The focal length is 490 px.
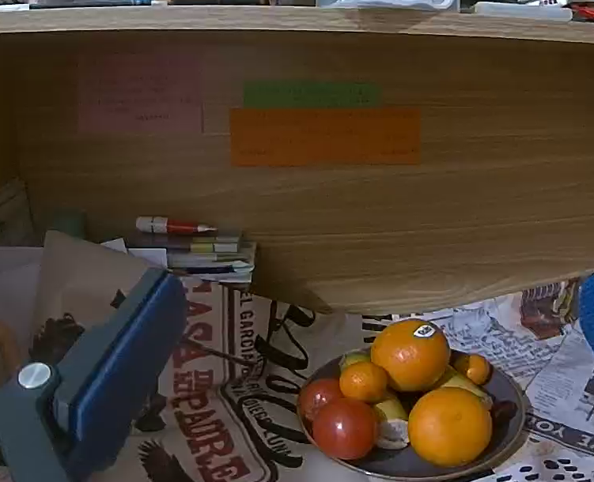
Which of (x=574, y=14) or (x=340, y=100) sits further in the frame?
(x=340, y=100)

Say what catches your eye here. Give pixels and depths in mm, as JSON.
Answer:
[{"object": "wooden shelf", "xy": [352, 21], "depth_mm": 269}, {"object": "dark plate", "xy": [512, 424], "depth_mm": 364}]

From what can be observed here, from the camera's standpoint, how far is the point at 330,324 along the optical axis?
0.54 metres

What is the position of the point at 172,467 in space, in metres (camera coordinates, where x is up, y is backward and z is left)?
(-0.186, -0.355, 0.105)

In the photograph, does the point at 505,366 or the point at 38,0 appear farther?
the point at 505,366

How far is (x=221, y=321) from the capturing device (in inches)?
17.20

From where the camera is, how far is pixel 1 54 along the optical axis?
0.43 m

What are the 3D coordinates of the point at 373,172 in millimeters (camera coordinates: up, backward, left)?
(74, -522, -84)

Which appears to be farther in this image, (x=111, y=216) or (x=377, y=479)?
(x=111, y=216)

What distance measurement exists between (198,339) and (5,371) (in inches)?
7.19

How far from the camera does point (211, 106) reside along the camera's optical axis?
1.617ft

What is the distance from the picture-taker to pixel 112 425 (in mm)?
81

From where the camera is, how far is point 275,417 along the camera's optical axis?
16.41 inches

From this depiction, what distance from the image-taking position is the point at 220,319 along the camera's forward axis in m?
0.44

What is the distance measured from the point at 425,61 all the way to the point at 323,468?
414 millimetres

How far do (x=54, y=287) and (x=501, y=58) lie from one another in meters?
0.52

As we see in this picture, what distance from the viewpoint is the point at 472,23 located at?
27.4 cm

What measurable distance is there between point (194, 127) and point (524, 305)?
1.481 feet
